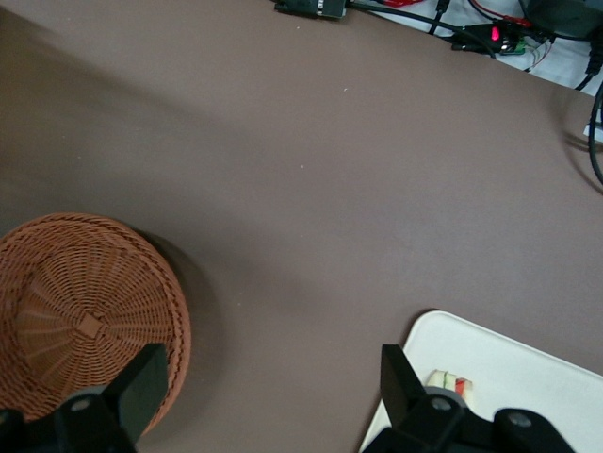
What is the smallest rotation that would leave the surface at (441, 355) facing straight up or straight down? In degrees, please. 1
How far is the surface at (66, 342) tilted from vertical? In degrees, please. 89
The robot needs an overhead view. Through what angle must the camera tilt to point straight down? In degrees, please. 4
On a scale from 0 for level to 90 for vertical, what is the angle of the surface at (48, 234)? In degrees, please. 55
